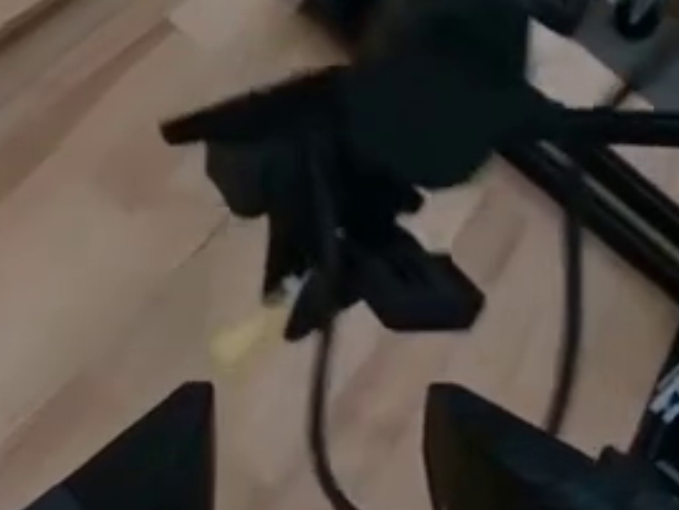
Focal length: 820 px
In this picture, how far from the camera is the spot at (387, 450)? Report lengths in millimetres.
Depth: 540 millimetres.
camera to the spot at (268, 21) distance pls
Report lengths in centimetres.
It's about 67 centimetres away.
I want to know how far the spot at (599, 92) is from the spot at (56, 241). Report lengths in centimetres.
About 54 centimetres, straight-line.
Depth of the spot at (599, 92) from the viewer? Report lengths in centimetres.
Estimated at 80 centimetres.
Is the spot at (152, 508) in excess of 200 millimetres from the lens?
no
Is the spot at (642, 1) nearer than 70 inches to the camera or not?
no
